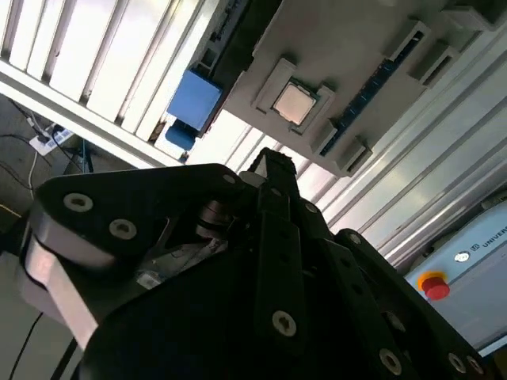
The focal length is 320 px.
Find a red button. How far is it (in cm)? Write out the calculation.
Pixel: (436, 288)
Edge pixels: (429, 278), (442, 298)
Size in the image = sqrt((442 - 429)^2 + (298 - 278)^2) = 24 px
Actual size ≈ 2.8 cm
Depth = focal length * actual size / size in the image = 320 * 2.8 / 24 = 37.3 cm
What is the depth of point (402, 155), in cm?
35.4
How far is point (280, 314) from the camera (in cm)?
6.6
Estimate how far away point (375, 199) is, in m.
0.386
